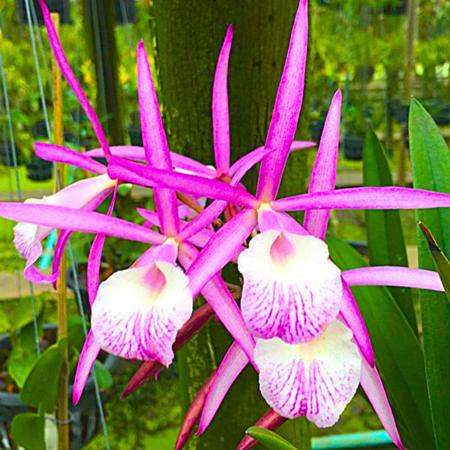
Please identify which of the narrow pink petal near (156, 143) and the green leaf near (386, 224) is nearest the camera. The narrow pink petal is nearer.
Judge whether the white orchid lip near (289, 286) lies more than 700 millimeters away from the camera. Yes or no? no
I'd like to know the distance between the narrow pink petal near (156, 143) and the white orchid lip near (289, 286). About 90 millimeters.
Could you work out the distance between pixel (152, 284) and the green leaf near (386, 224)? It's about 205 millimeters.
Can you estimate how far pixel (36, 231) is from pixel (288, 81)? They're about 133 millimeters apart.
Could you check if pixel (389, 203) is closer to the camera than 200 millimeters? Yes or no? no
